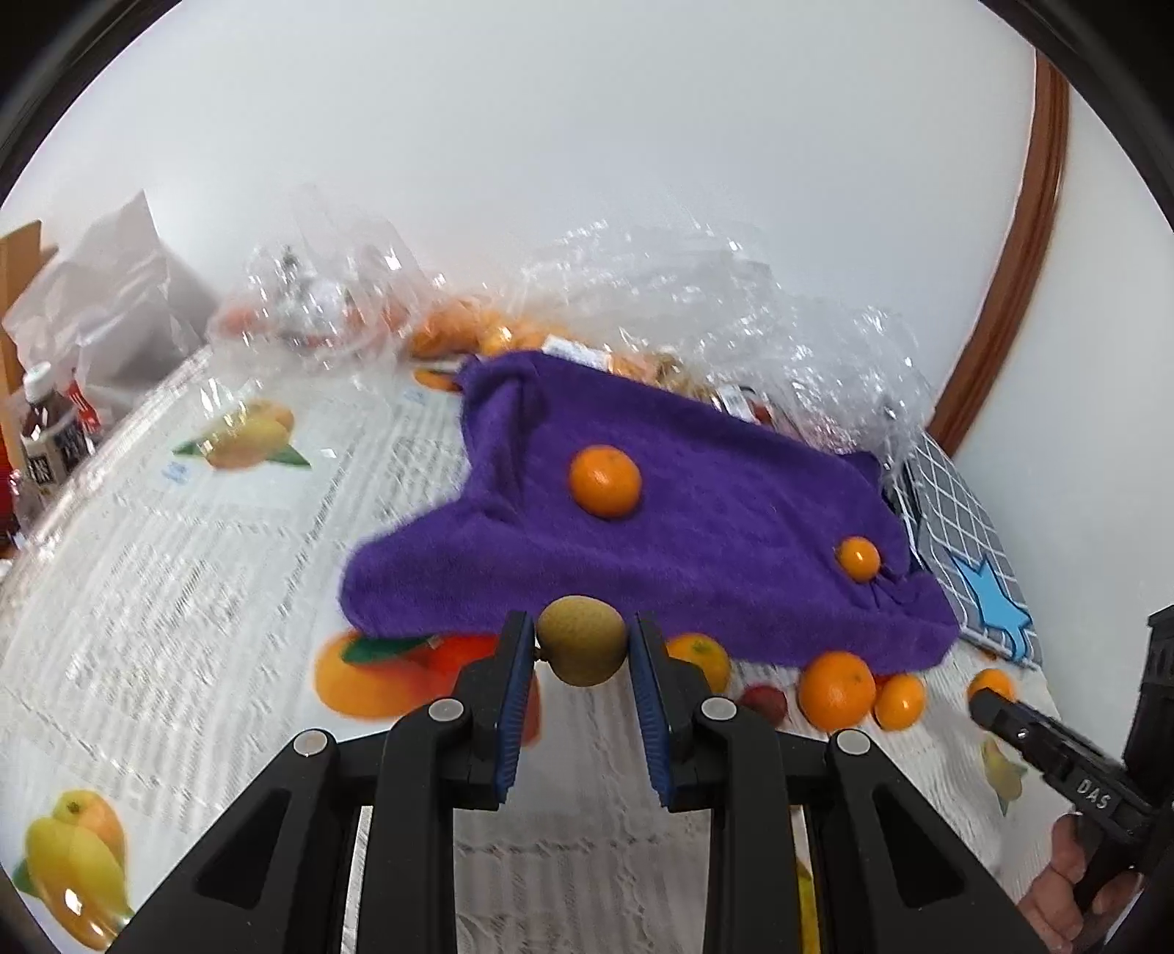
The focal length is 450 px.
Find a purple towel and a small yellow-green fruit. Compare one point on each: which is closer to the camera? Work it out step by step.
Purple towel: pixel (698, 529), depth ≈ 27.0 cm
Small yellow-green fruit: pixel (582, 641), depth ≈ 11.4 cm
Depths: 11.4 < 27.0
Closer to the camera: small yellow-green fruit
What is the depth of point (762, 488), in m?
0.343
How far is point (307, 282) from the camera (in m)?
0.245
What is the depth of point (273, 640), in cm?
13.4
